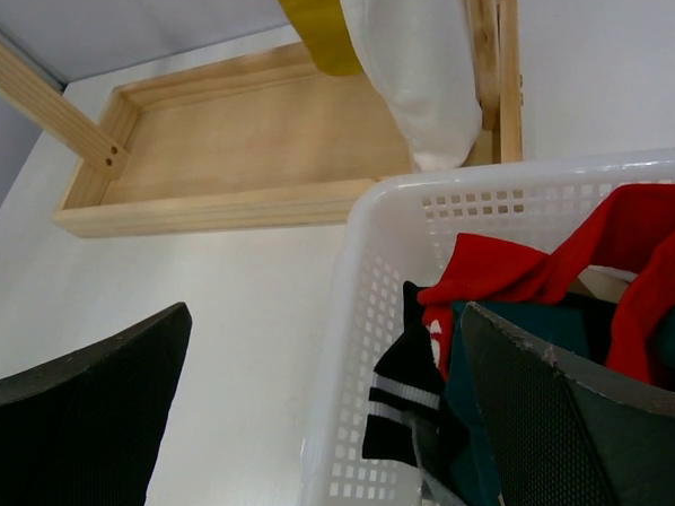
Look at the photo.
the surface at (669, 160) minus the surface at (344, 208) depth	-6.7 in
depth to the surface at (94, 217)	21.1 in
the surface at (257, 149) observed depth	21.6 in
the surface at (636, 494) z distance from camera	2.6 in
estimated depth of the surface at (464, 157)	14.4 in
